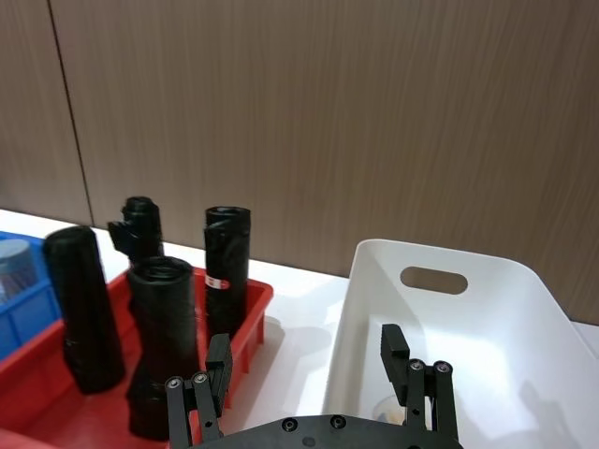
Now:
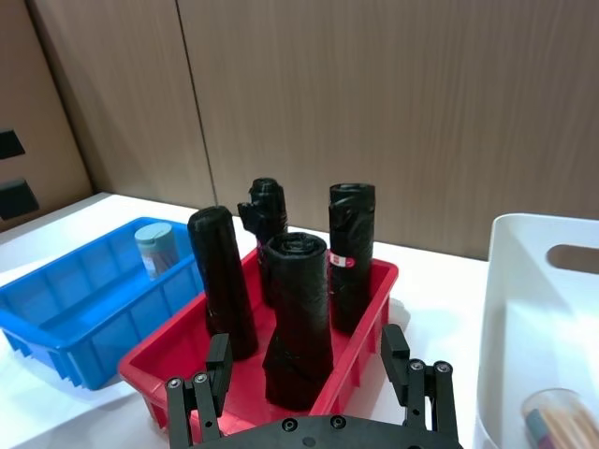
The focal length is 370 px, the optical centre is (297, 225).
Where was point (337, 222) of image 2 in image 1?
[211, 244]
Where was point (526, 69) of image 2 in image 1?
[386, 114]
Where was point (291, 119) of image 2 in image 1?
[176, 135]
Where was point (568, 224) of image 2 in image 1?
[415, 250]
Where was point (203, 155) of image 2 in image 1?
[77, 165]
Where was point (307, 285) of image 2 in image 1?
[171, 311]
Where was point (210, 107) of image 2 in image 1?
[86, 113]
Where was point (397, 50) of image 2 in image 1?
[279, 81]
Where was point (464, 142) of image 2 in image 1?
[337, 172]
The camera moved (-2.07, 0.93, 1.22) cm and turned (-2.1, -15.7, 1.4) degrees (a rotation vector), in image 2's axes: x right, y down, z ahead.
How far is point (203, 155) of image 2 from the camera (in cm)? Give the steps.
In image 1: (77, 165)
Lens distortion: small
Without the rotation = (77, 165) rotated by (2.1, 15.7, -1.4) degrees = (195, 162)
Disparity in x = 195 - 203 = -8 px, too small to triangulate
Estimated depth ≈ 69.0 cm
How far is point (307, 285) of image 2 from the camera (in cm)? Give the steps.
In image 1: (171, 311)
Lens distortion: small
Without the rotation = (171, 311) rotated by (2.1, 15.7, -1.4) degrees = (279, 294)
Disparity in x = 279 - 307 = -28 px
Pixels from centre = 279 - 297 = -18 px
Depth = (focal length * move right - pixels from centre * move ahead) / disparity = (370 * (-2.07) - (-18) * 1.22) / (-28) = (-765.9 - (-21.96)) / (-28) = -743.94 / (-28) = 26.6 cm
